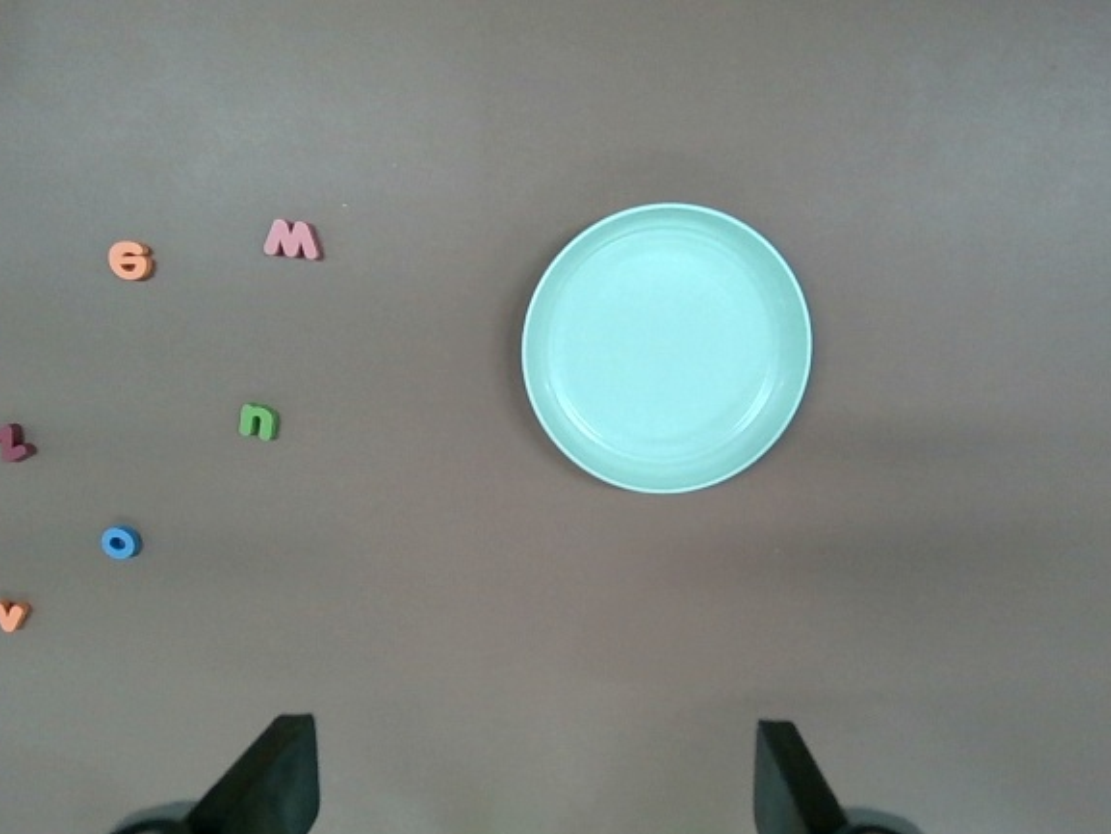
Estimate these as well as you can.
Width of the blue plate greater than 0.3 meters? no
Need depth of the blue plate from the camera. Round it. Answer in a sentence. In this image, the depth of the blue plate is roughly 0.53 meters.
